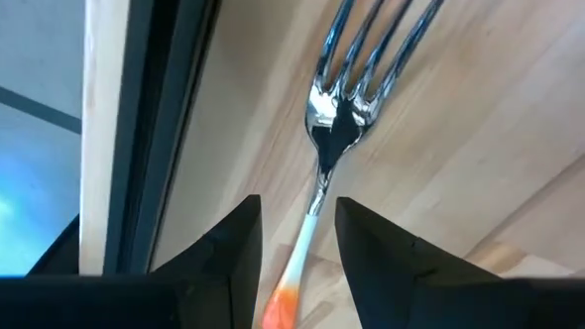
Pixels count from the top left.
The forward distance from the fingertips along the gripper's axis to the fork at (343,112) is 0.016 metres.
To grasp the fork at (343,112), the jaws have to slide right.
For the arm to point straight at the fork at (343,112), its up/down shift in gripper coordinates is 0.030 metres up.
